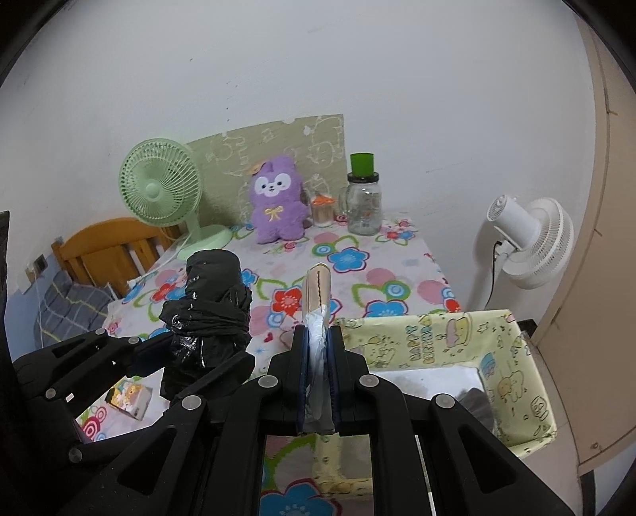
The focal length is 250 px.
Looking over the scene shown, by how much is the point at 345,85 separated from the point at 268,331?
0.586 m

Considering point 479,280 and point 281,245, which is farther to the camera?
point 479,280

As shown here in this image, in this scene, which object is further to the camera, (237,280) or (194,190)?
(194,190)

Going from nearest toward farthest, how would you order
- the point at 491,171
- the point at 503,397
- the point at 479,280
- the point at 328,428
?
the point at 328,428 < the point at 503,397 < the point at 491,171 < the point at 479,280

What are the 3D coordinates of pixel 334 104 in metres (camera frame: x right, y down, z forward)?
(0.047, -0.423, 0.513)

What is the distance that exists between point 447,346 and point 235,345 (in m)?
0.215

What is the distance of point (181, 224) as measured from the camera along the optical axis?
28.50 inches

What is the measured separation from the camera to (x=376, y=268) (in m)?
0.455

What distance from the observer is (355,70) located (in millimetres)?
451

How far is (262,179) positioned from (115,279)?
85.3 cm

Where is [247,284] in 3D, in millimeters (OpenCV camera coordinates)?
(-132, 24, 459)

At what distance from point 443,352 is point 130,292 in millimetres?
656

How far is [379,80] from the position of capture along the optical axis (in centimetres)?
46.1

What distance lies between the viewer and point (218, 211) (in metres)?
0.697

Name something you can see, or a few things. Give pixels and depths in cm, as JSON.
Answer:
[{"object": "yellow fabric bin", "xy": [513, 381], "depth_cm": 16.3}]

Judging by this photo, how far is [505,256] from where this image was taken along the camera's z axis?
0.556 metres

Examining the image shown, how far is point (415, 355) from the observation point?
23.8cm

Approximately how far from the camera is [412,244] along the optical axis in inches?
20.05
